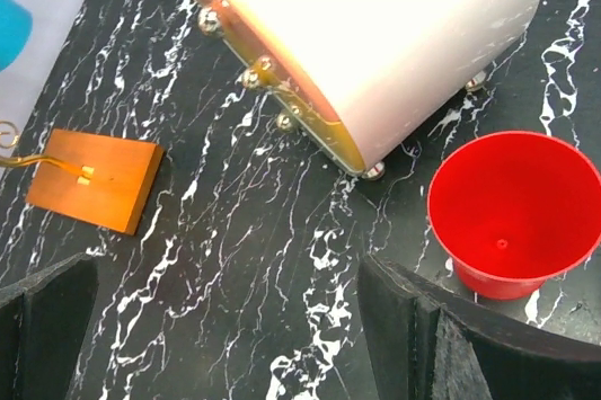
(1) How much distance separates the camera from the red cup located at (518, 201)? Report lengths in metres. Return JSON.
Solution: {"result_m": 0.294}
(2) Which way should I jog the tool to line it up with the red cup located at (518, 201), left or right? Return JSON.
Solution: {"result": "right"}
